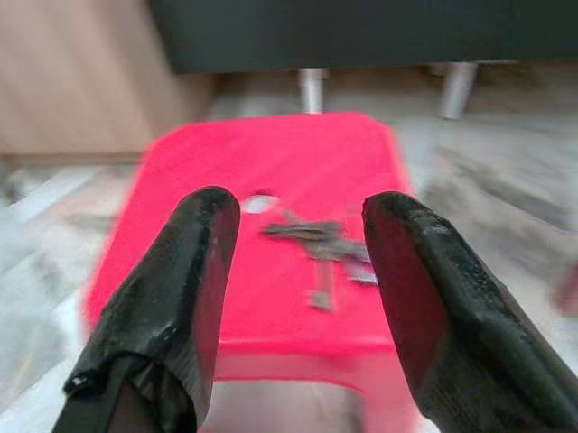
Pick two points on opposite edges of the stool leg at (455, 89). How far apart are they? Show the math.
Physical size ≈ 6.8 cm
Opposite edges: (444, 86), (468, 93)
Size in the image = √((468 − 444)² + (93 − 86)²) = 25 px
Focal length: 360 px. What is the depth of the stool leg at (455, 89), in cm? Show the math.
Distance from the camera = focal length × physical size ÷ size in the image = 360 × 6.8 ÷ 25 = 97.9 cm
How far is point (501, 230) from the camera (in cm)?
80.2
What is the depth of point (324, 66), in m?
0.915
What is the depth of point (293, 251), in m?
0.279
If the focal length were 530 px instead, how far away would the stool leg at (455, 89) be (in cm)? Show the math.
Distance from the camera = focal length × physical size ÷ size in the image = 530 × 6.8 ÷ 25 = 144.2 cm
